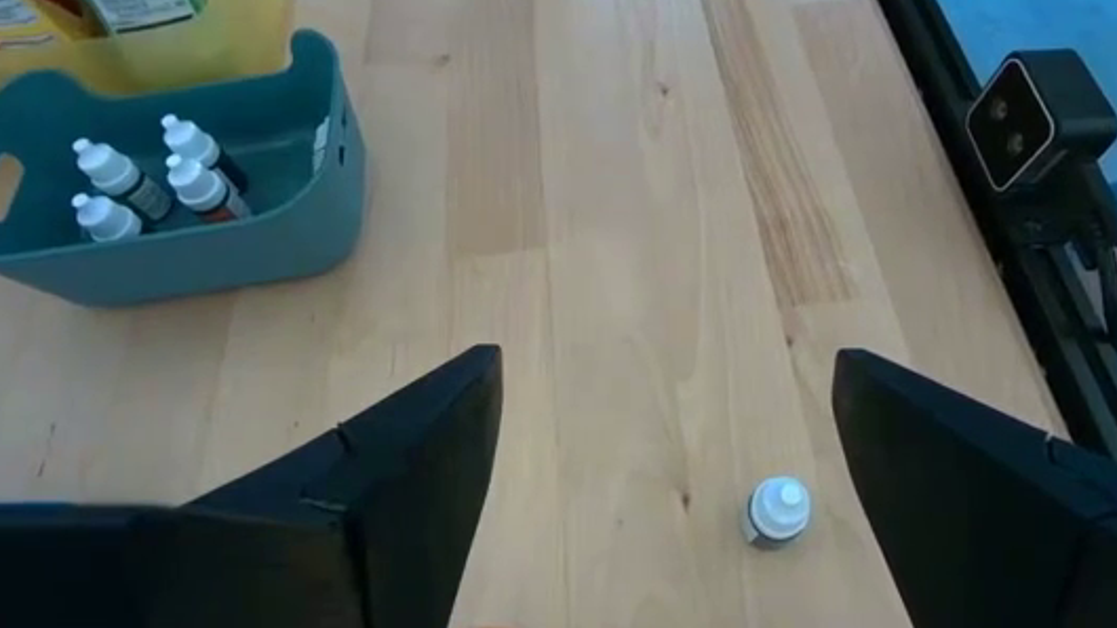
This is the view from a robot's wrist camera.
If this photo were rotated 90 degrees clockwise, would the cap seen at [780, 502] end up below or above the white-capped bottle seen at [106, 220]?
Below.
Should I tell a person facing the camera to turn to their left from the white-capped bottle seen at [106, 220] to find the cap seen at [780, 502]?
Yes.
Sliding a ruler held flat across the picture from its bottom edge upward, which of the cap seen at [780, 502] or the white-capped bottle seen at [106, 220] does the ruler reach first?
The cap.
Which half of the picture (left or right) would you mask so that the small bottle seen at [112, 169] disappears?
Left.
If this picture were projected onto a translucent screen, which side would the small bottle seen at [112, 169] be on for someone watching from behind it: right or left?
Right.
